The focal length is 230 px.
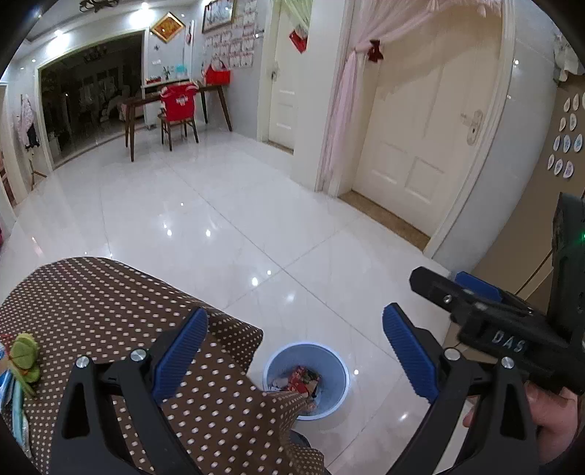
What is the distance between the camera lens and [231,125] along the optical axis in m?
2.831

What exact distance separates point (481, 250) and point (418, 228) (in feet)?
1.920

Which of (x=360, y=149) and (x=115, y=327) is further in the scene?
(x=360, y=149)

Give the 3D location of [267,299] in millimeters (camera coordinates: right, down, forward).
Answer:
(-117, 289, 1023)

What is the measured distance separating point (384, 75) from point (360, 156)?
699mm

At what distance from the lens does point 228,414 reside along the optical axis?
0.437ft

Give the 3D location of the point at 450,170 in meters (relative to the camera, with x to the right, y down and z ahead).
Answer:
(1.053, -0.458, 1.205)

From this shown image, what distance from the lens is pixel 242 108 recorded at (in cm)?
252.9

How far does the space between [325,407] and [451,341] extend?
0.680 meters

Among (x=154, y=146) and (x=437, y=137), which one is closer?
(x=437, y=137)

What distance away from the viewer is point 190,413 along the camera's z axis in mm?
126

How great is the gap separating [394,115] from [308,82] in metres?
0.650

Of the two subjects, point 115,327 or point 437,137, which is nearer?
point 115,327

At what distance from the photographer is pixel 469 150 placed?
1034mm

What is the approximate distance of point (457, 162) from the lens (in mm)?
1142

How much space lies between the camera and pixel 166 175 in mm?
1828

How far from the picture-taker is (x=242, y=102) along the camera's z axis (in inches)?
97.62

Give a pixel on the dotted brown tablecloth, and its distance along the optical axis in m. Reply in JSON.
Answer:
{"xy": [109, 293], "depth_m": 0.193}

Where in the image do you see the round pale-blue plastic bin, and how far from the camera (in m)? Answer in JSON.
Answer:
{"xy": [306, 381], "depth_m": 0.701}
